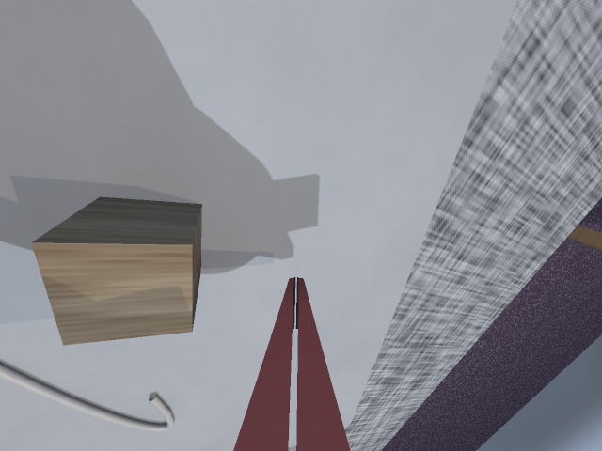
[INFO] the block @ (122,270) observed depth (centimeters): 6.8
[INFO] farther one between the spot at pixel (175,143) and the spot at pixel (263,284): spot at pixel (263,284)
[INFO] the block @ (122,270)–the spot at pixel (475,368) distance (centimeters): 271.0
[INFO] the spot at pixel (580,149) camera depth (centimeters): 16.5
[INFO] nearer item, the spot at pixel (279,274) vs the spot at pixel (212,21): spot at pixel (212,21)
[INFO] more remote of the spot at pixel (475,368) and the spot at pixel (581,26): spot at pixel (475,368)
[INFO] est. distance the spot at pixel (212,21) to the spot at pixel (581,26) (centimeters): 18.9
